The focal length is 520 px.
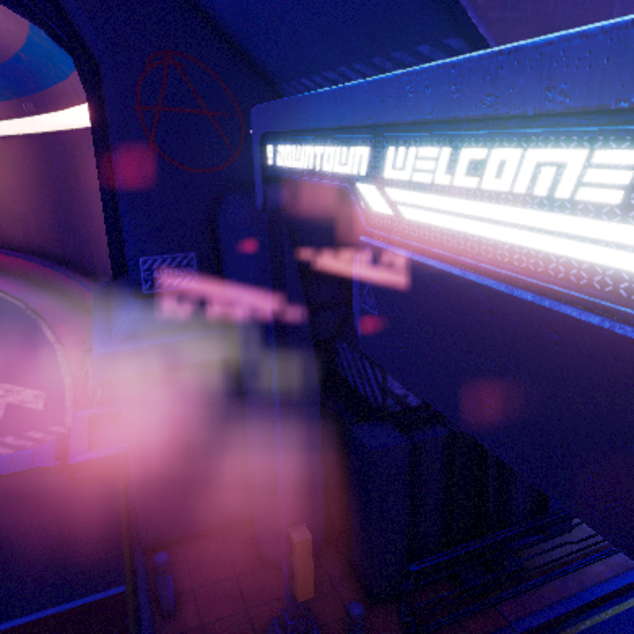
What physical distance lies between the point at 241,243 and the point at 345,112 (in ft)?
17.3

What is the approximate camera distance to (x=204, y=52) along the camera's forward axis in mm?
7661

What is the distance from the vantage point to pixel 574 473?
1937 millimetres

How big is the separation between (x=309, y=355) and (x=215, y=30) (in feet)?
17.2

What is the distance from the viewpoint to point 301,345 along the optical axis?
815cm

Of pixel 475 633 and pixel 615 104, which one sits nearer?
pixel 615 104

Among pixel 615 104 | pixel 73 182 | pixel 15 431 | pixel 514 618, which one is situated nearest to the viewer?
pixel 615 104

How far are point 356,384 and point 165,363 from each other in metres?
3.14

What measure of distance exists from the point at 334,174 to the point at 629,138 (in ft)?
7.09

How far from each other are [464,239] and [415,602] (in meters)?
7.68

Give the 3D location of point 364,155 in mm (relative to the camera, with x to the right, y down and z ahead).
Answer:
(282, -978, 3061)

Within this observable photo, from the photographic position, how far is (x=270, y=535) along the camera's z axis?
8.85 meters

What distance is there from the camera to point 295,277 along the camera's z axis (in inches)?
330

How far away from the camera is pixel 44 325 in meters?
21.3

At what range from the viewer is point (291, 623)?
6843 mm

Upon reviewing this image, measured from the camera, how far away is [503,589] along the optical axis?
8.57 meters

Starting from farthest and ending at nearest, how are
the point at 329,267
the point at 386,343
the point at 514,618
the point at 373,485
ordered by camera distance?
the point at 329,267
the point at 514,618
the point at 373,485
the point at 386,343

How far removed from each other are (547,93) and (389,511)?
279 inches

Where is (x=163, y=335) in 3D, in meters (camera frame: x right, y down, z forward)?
(-2.47, 0.27, 8.26)

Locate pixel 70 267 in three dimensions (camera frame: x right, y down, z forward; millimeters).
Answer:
(-12009, -2483, 24781)

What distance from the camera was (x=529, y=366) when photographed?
204 centimetres

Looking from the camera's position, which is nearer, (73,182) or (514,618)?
(514,618)

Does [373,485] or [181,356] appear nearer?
[373,485]
